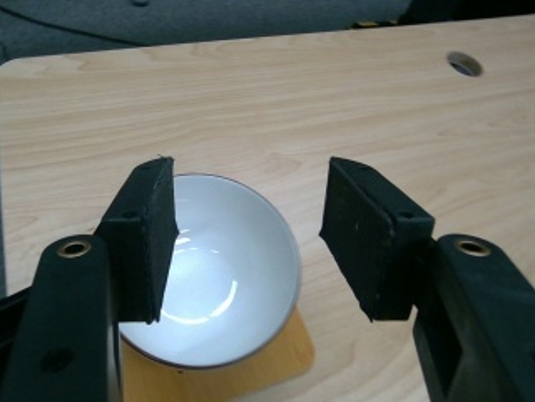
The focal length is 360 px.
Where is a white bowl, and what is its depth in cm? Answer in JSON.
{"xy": [234, 267], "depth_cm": 23.1}
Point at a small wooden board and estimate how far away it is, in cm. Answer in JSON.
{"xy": [156, 381], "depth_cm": 23.1}
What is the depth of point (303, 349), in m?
0.255
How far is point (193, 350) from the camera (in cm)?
19.1
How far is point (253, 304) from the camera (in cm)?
21.2
